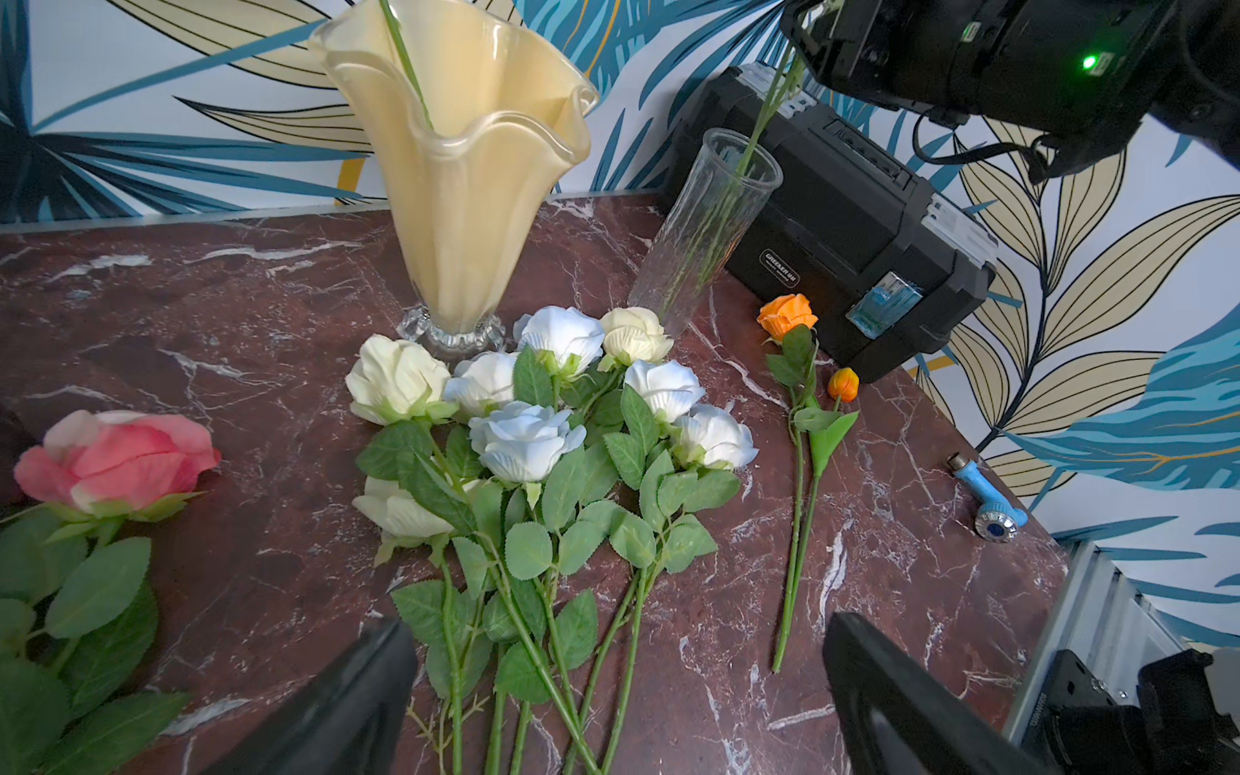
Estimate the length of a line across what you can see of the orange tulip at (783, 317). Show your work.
True span: about 6.2 cm
Edge pixels: (765, 328), (809, 304)
Apparent span = sqrt((809 - 765)^2 + (328 - 304)^2) = 50 px
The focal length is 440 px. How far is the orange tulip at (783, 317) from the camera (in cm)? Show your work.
Depth = focal length * true span / apparent span = 440 * 6.2 / 50 = 54.6 cm
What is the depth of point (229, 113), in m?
0.368
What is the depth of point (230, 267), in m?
0.372
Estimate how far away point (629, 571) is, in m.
0.356
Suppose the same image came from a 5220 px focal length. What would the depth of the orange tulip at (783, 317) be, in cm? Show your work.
Depth = focal length * true span / apparent span = 5220 * 6.2 / 50 = 647.3 cm
